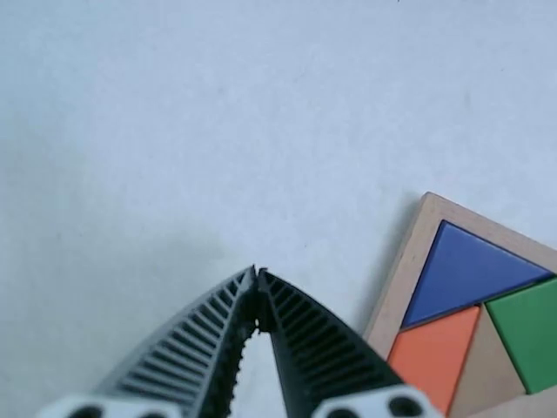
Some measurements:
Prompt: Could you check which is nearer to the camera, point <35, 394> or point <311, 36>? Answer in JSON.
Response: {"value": "point <35, 394>"}

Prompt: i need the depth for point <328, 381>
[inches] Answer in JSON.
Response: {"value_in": 3.2}

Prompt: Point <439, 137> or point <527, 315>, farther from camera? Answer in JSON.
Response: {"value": "point <439, 137>"}

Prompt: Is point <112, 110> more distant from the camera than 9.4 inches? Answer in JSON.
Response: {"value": false}

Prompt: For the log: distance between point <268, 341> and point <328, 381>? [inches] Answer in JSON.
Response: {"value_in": 3.0}

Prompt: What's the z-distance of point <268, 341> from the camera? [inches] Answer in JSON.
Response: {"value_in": 6.1}

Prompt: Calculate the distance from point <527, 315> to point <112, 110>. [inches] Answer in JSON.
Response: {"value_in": 7.7}

